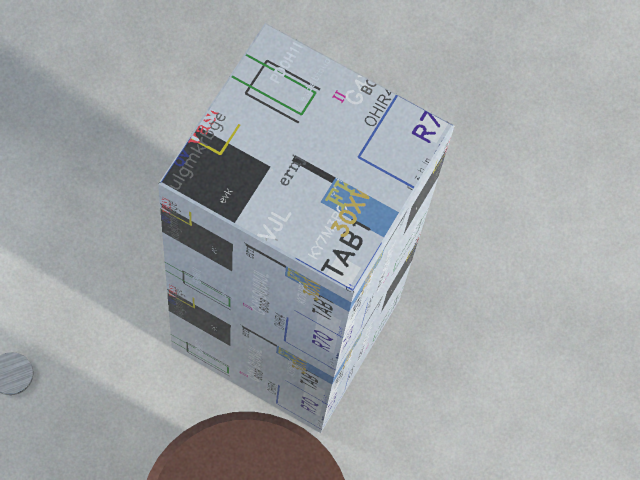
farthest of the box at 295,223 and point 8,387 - Point 8,387
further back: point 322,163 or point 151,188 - Point 151,188
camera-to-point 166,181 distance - 56cm
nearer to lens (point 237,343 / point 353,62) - Point 237,343
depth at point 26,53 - 78cm
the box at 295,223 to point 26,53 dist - 26cm
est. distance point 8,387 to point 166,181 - 20cm
